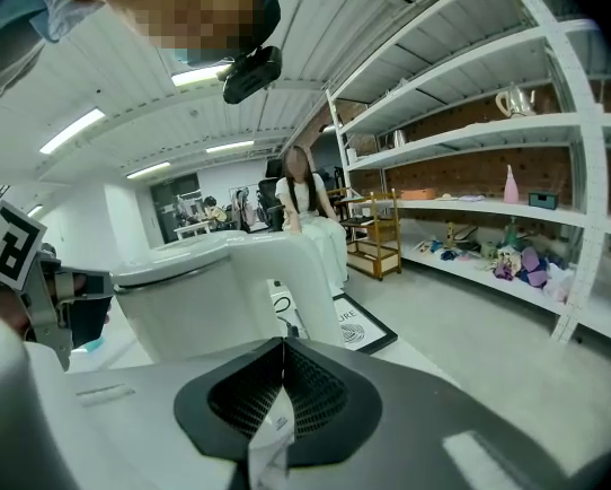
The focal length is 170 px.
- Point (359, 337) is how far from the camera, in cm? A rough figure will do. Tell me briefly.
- Roughly 30 centimeters.
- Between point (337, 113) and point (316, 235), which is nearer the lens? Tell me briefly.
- The nearer one is point (316, 235).
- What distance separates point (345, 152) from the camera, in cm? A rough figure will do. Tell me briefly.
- 175 centimeters from the camera.
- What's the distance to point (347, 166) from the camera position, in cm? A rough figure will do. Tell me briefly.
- About 175 centimeters.
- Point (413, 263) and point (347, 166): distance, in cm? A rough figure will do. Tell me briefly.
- About 117 centimeters.
